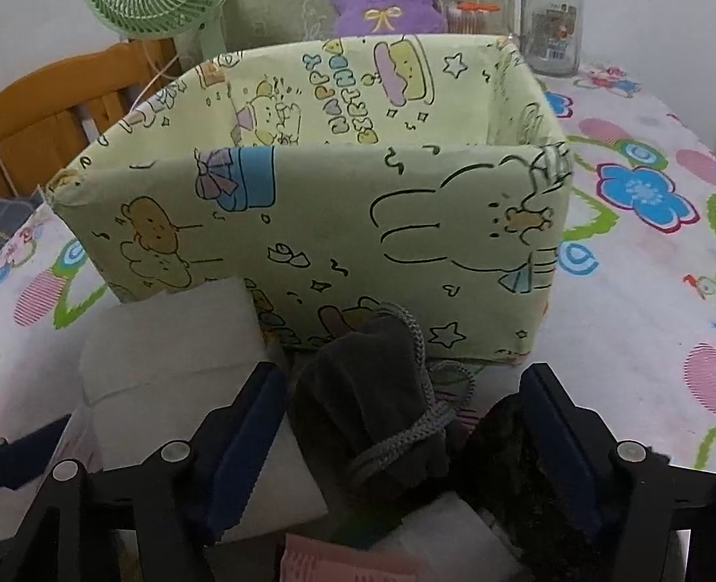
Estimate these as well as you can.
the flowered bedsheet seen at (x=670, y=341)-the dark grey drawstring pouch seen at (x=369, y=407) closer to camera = the dark grey drawstring pouch
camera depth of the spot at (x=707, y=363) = 14 cm
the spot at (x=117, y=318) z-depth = 13 cm
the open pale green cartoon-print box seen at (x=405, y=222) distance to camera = 11 cm
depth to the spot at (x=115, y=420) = 11 cm
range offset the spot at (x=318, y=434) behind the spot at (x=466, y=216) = 4 cm
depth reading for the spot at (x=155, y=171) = 11 cm
